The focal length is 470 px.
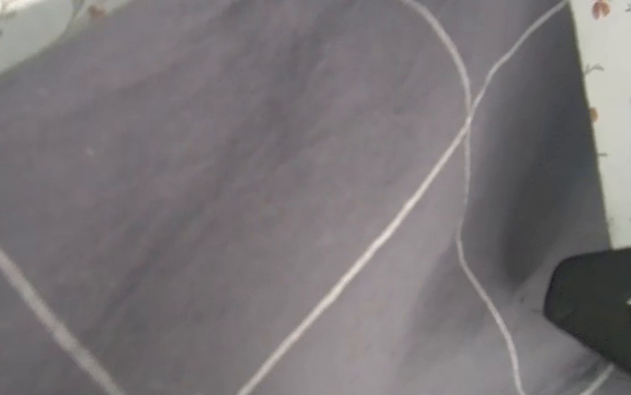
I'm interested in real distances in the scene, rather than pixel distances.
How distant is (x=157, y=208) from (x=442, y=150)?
68 millimetres

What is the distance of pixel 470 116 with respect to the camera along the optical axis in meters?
0.129

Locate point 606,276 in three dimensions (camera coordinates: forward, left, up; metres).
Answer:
(0.144, -0.072, -0.021)

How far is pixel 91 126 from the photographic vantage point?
0.080 meters

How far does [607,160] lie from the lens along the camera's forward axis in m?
0.208

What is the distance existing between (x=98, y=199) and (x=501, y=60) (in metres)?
0.111

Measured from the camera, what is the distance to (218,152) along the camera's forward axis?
90 millimetres

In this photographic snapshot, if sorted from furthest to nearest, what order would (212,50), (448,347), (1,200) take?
(448,347) → (212,50) → (1,200)

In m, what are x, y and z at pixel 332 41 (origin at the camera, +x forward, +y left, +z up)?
(0.107, -0.002, 0.030)

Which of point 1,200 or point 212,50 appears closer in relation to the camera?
point 1,200

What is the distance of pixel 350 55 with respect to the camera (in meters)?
0.109

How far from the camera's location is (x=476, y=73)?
0.132 metres

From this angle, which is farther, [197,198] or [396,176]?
[396,176]

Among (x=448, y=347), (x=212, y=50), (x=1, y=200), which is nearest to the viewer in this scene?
(x=1, y=200)

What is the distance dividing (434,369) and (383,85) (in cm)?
6.3

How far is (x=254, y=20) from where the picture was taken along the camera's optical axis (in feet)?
0.330

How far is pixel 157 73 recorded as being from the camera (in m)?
0.088

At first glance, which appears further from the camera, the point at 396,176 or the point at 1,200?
the point at 396,176

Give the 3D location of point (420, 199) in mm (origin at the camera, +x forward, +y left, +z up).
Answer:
(115, -21, -1)

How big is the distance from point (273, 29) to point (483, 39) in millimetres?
59

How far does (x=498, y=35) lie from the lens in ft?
0.472

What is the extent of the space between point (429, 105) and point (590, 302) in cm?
6.7
